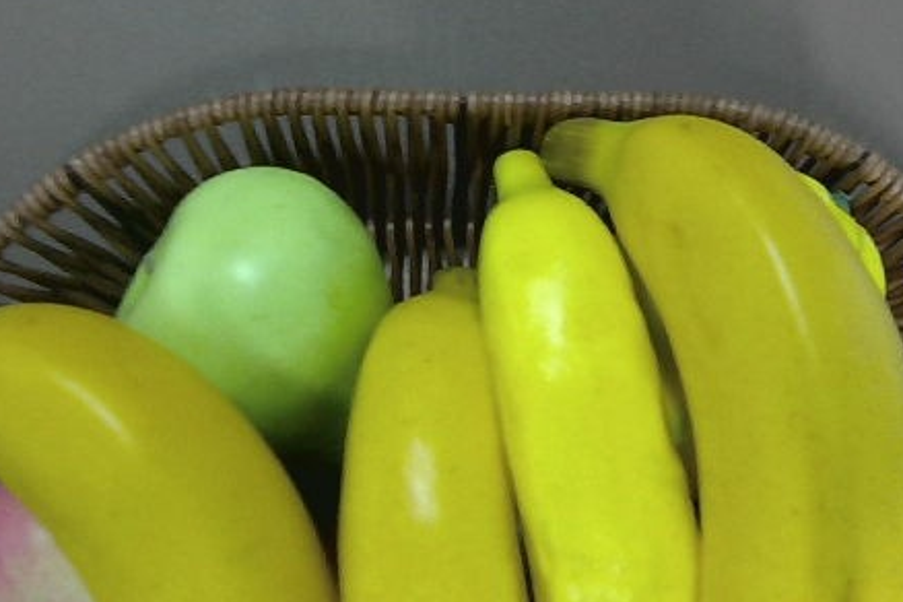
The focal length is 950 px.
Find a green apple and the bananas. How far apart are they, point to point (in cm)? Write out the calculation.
Green apple: at (256, 285), depth: about 19.3 cm
Bananas: at (578, 419), depth: about 13.6 cm
Difference across the image: about 6.1 cm
Depth difference = 19.3 - 13.6 = 5.7 cm
Distance = sqrt(difference across the image^2 + depth difference^2) = sqrt(6.1^2 + 5.7^2) = 8.3 cm
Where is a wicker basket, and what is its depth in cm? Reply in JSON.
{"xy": [341, 122], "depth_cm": 24.2}
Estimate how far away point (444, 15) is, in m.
0.281
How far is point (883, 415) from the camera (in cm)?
12.9
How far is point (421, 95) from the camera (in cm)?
23.5
